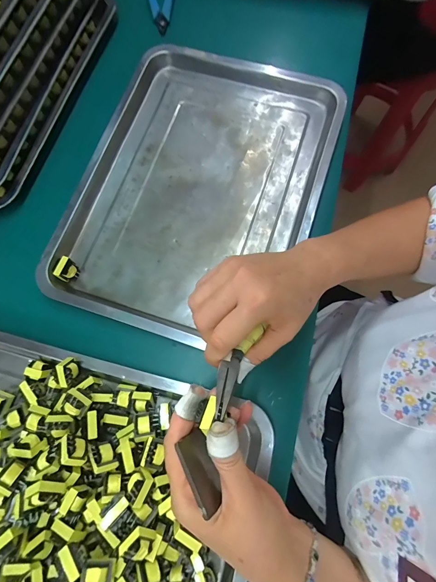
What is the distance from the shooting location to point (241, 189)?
1.241ft

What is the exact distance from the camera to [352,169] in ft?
4.396

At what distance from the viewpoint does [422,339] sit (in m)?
0.230

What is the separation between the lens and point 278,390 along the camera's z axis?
320mm

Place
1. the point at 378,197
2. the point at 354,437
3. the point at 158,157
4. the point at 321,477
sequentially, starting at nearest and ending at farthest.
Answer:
the point at 354,437 < the point at 321,477 < the point at 158,157 < the point at 378,197

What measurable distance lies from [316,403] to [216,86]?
0.459 m

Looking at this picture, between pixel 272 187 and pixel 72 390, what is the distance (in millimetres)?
327

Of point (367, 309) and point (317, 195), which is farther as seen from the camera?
point (367, 309)

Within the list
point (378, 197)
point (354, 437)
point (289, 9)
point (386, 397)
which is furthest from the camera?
point (378, 197)

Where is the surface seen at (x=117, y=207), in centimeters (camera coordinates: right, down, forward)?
(-13.1, -10.9, 37.8)

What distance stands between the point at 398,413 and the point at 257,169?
0.315 meters

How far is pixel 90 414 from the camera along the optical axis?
0.906 feet

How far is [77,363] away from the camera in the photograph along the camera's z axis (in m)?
0.304

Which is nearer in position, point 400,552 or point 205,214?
point 400,552

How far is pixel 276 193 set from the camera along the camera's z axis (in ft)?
1.224

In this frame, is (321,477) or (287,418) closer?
(287,418)

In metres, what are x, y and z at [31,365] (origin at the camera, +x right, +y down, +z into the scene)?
(-0.196, 0.078, 0.305)

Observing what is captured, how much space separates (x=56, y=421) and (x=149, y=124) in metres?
0.384

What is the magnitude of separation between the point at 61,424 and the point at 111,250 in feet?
0.649

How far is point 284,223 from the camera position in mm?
361

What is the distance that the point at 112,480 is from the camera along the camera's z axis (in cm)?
25.9

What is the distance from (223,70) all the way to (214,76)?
0.014 metres

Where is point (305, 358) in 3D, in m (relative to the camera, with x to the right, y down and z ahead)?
(0.098, 0.076, 0.326)
